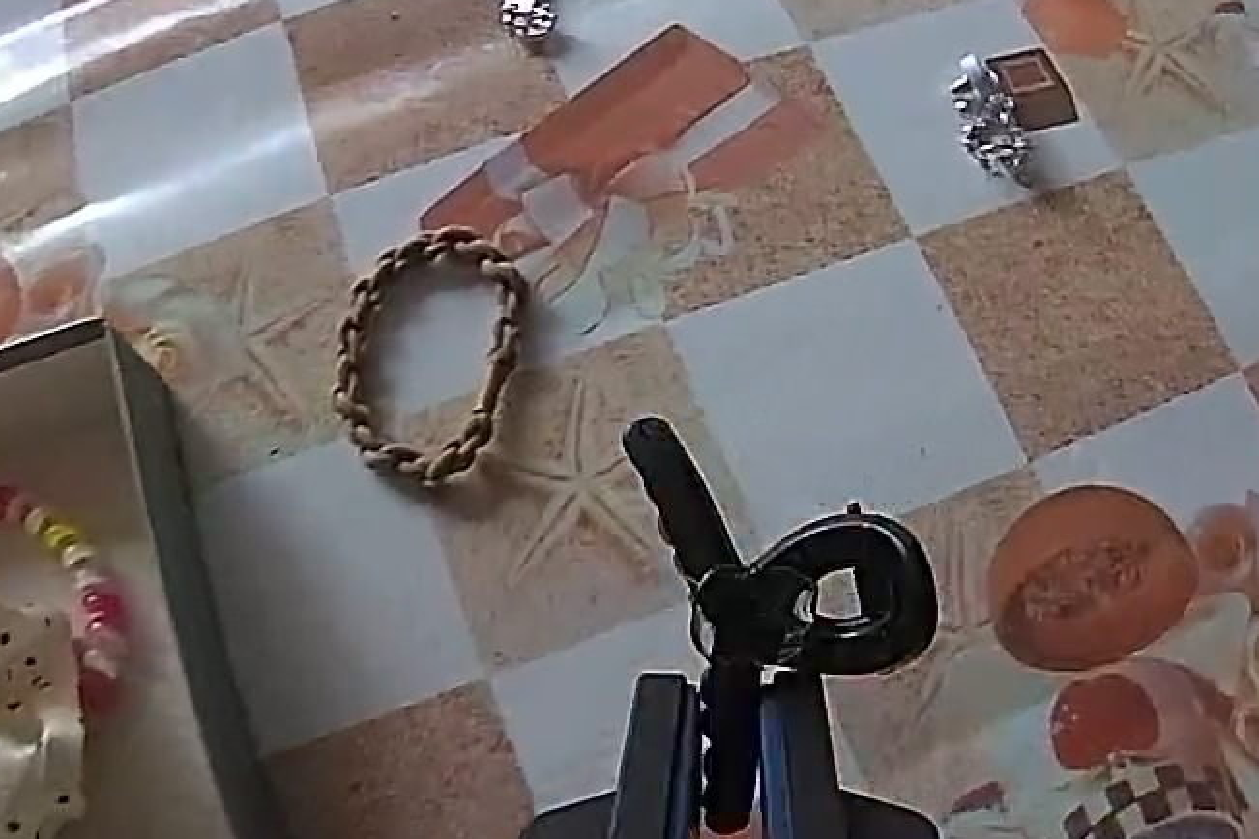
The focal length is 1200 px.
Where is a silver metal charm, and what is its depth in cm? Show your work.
Pixel: (993, 130)
Edge pixels: (970, 54), (1006, 177)
Size in the image = √((1006 − 970)² + (177 − 54)²) = 128 px
Real size ≈ 3.5 cm
Distance = focal length × real size / size in the image = 1200 × 3.5 / 128 = 32.8 cm
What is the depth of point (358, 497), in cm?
26.1
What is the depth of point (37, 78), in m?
0.296
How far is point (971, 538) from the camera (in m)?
0.267
